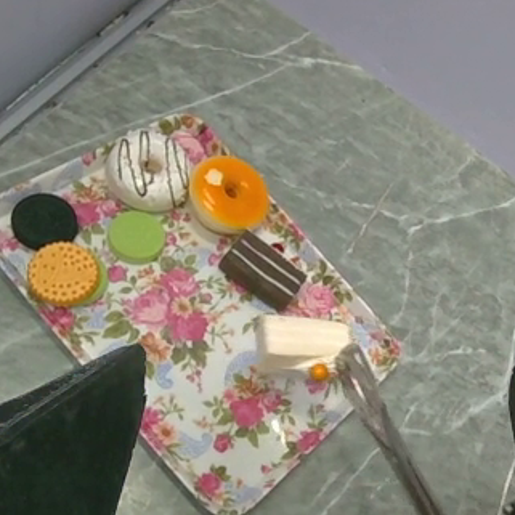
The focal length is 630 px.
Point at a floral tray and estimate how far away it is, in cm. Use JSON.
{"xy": [230, 430], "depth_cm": 47.2}
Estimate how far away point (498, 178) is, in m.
0.714
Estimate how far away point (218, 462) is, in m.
0.459
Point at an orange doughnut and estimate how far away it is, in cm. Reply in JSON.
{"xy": [230, 199], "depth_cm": 51.9}
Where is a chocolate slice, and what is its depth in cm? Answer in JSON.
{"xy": [251, 263], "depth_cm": 50.9}
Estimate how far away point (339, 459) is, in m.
0.500
